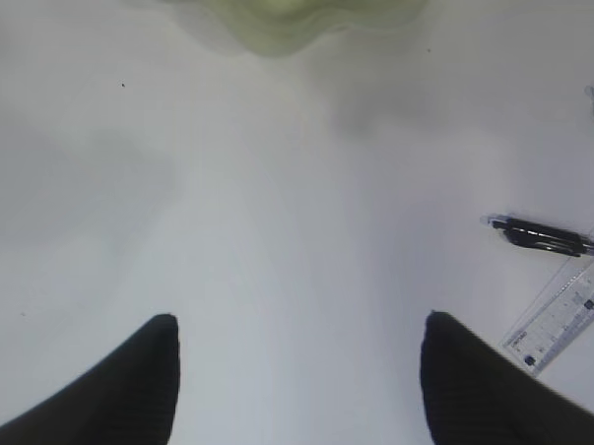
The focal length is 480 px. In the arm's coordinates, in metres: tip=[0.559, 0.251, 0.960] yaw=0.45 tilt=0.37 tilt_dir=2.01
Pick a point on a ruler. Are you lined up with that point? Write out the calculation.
Ruler: pixel (550, 327)
Going straight down, the gripper lands at: (293, 270)
Offset right in the picture ≈ 0.161 m
Offset up in the picture ≈ -0.034 m
Picture right, in the arm's axes = (cos(yaw), sin(yaw)) = (cos(0.45), sin(0.45)) = (0.900, 0.435)
Picture up, in the arm's axes = (-sin(yaw), cos(yaw)) = (-0.435, 0.900)
Move = offset right · picture right + offset up · picture up = 0.161 · (0.900, 0.435) + (-0.034) · (-0.435, 0.900) = (0.160, 0.039) m
Target = tip + move = (0.559, 0.251) + (0.160, 0.039) = (0.719, 0.290) m
Length of the move = √(0.160² + 0.039²) = 0.165 m
Lined up (within 0.02 m)? 0.165 ≥ 0.02, so no
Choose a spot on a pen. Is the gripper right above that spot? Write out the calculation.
Pen: pixel (523, 233)
Going straight down, the gripper lands at: (293, 270)
Offset right in the picture ≈ 0.141 m
Offset up in the picture ≈ 0.025 m
Picture right, in the arm's axes = (cos(yaw), sin(yaw)) = (cos(0.45), sin(0.45)) = (0.900, 0.435)
Picture up, in the arm's axes = (-sin(yaw), cos(yaw)) = (-0.435, 0.900)
Move = offset right · picture right + offset up · picture up = 0.141 · (0.900, 0.435) + 0.025 · (-0.435, 0.900) = (0.116, 0.084) m
Target = tip + move = (0.559, 0.251) + (0.116, 0.084) = (0.675, 0.335) m
Length of the move = √(0.116² + 0.084²) = 0.143 m
Lined up (within 0.02 m)? 0.143 ≥ 0.02, so no
